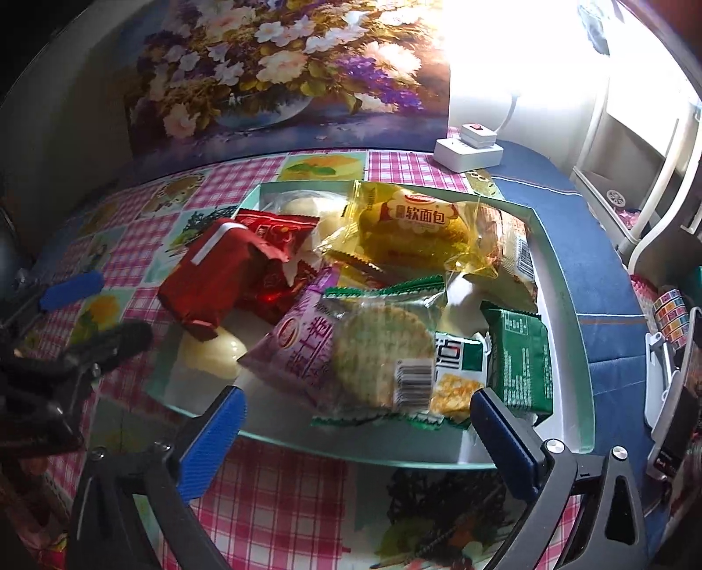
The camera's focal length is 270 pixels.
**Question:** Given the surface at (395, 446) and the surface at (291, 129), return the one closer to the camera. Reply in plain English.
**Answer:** The surface at (395, 446) is closer.

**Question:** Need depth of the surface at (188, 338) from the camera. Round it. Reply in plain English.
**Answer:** Maybe 6 inches.

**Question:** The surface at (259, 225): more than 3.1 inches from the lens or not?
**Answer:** yes

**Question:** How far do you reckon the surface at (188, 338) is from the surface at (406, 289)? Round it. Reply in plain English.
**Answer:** roughly 5 inches

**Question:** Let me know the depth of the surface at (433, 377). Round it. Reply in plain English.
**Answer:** 5 inches from the camera.

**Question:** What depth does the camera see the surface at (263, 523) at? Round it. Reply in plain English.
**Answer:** Depth: 5 inches.

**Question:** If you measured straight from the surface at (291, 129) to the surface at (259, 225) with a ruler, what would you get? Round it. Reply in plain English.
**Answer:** Looks like 10 inches.

